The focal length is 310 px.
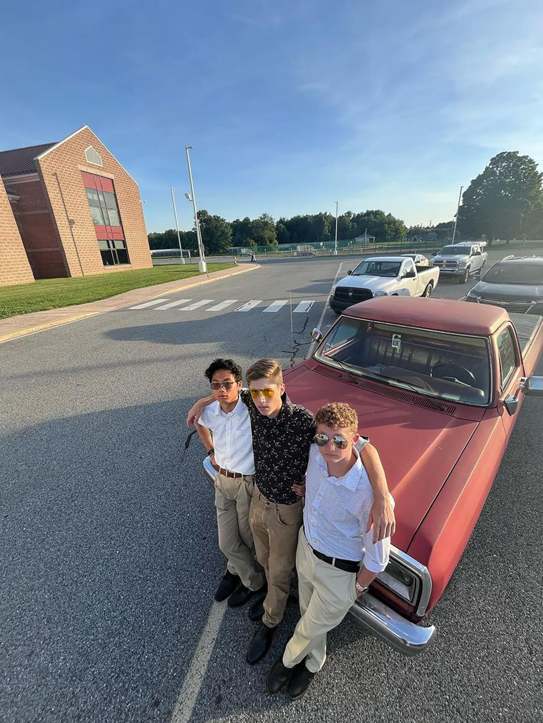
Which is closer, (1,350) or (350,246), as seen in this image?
(1,350)

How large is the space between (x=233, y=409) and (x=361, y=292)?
8476 mm

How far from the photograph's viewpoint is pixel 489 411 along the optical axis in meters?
2.54

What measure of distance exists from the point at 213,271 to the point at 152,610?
28.2 metres

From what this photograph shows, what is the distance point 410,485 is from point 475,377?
1432 mm

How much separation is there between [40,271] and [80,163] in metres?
9.36

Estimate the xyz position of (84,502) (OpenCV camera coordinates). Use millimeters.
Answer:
(-1952, 1476, 3232)

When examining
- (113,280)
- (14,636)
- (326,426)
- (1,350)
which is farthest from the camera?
(113,280)

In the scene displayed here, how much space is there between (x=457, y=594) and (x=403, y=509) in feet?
3.64

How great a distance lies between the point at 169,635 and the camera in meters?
2.08

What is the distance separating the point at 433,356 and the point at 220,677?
3066mm

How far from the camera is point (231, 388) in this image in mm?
1931

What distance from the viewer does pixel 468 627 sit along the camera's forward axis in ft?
6.72

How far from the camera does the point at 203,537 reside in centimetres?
278

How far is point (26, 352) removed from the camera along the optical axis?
7969mm

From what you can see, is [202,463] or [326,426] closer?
[326,426]

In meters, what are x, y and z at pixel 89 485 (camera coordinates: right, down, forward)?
(-2.04, 1.39, 3.47)

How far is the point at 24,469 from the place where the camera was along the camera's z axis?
377 cm

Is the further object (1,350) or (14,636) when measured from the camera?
(1,350)

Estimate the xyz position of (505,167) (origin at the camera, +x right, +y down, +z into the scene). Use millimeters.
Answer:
(36884, -30504, 48719)

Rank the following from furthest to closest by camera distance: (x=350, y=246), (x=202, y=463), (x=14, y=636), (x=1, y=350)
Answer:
(x=350, y=246), (x=1, y=350), (x=202, y=463), (x=14, y=636)

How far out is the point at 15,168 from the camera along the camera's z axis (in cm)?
2381

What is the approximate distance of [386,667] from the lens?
1.87 meters
